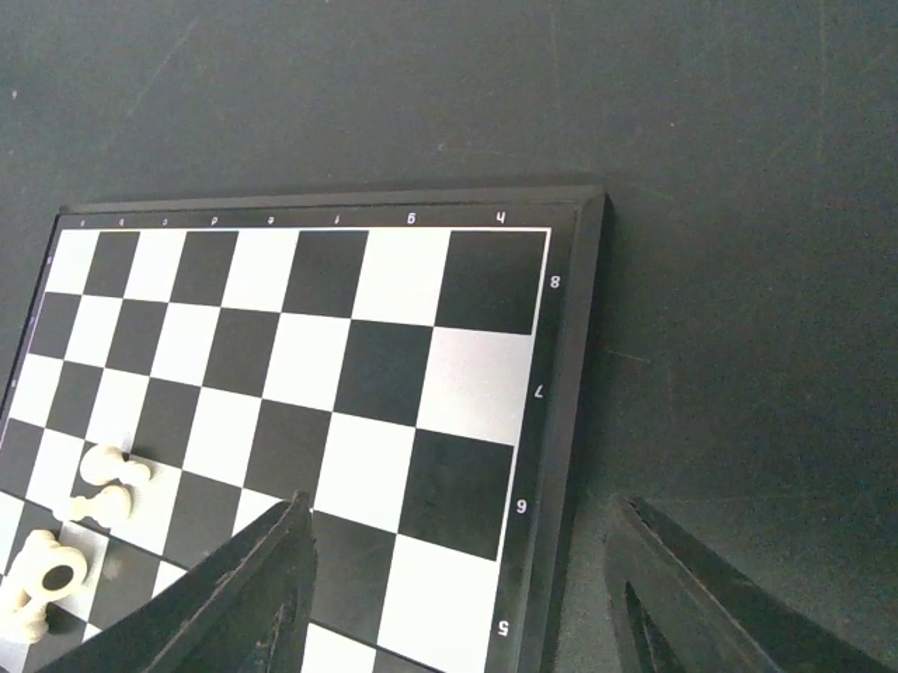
Q: Which of the small square chessboard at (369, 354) and the pawn at (104, 463) is closer to the fingertips of the robot arm?
A: The small square chessboard.
